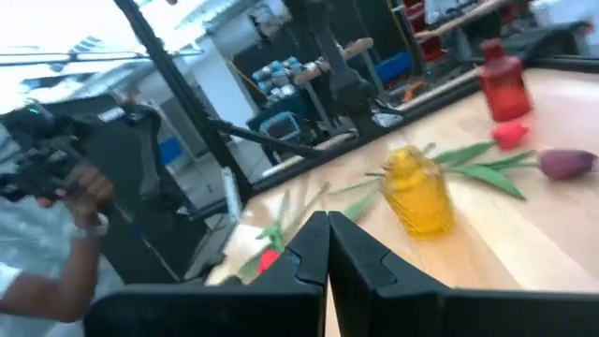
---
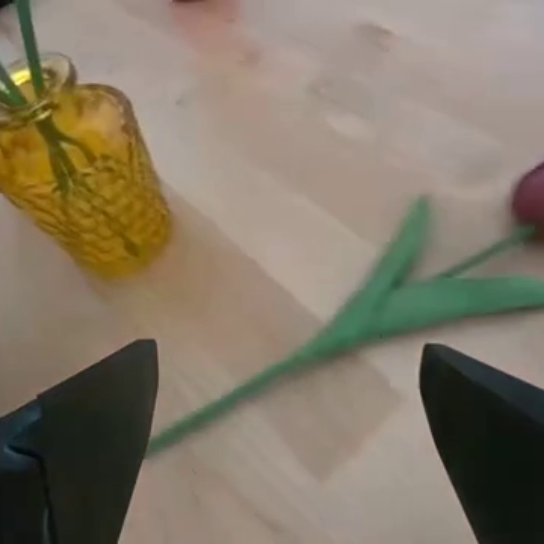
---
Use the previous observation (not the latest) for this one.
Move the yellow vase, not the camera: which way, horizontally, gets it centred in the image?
left
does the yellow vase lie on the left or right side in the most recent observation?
left
